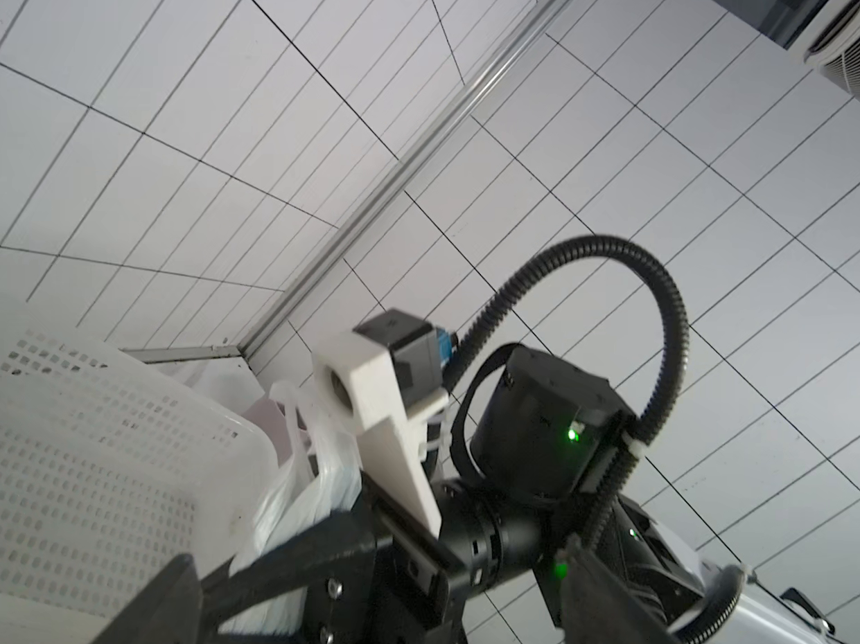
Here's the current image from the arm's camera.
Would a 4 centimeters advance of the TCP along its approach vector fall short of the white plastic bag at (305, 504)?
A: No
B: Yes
B
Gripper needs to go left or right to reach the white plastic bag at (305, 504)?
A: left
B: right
A
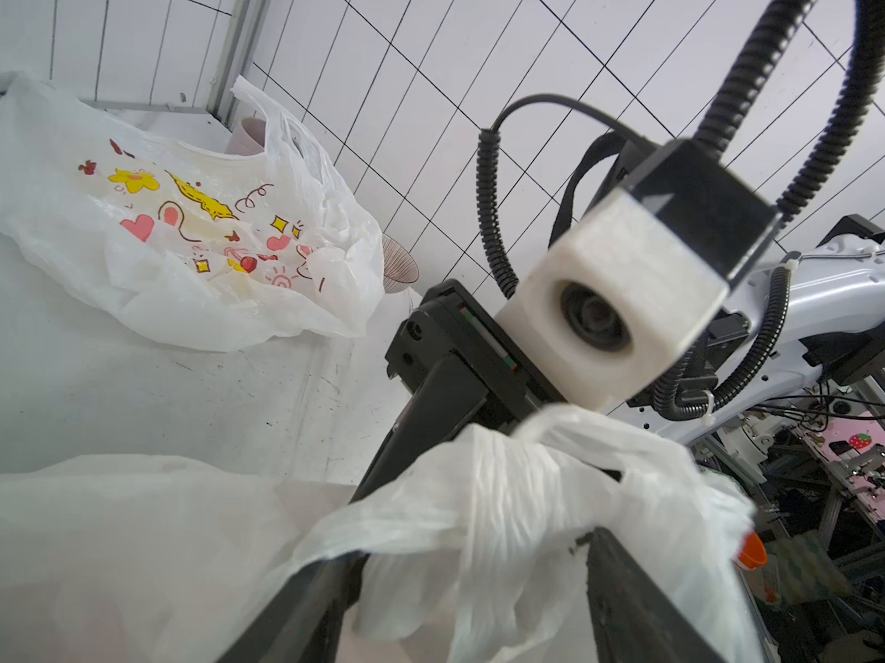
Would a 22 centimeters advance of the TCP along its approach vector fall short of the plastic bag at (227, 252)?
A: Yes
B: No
A
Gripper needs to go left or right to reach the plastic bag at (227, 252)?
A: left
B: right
A
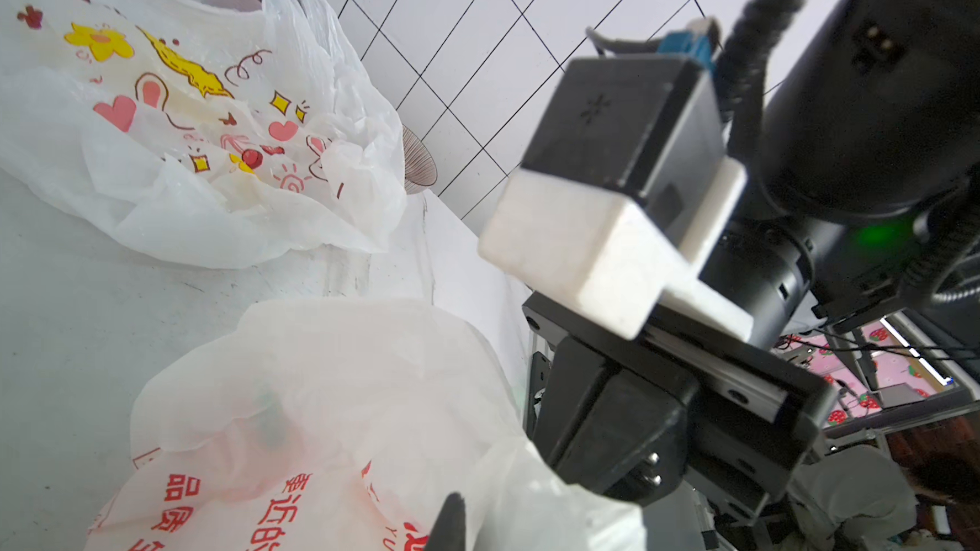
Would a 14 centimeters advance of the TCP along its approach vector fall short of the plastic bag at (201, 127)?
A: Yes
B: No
A
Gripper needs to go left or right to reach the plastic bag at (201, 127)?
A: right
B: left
B
